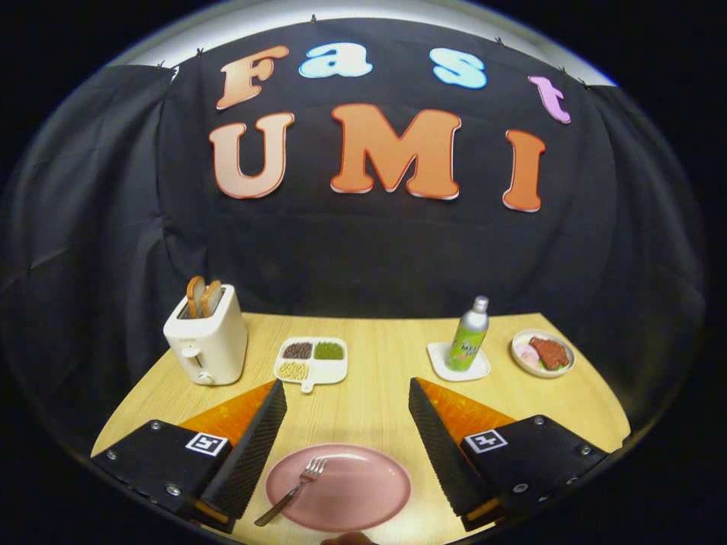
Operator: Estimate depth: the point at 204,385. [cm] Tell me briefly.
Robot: The point at 204,385 sits about 39.7 centimeters away.
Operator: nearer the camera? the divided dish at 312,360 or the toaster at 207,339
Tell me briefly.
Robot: Going with the toaster.
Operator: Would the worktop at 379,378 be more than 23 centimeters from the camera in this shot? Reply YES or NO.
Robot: YES
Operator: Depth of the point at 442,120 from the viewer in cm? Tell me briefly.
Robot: Approximately 54.1 centimeters.
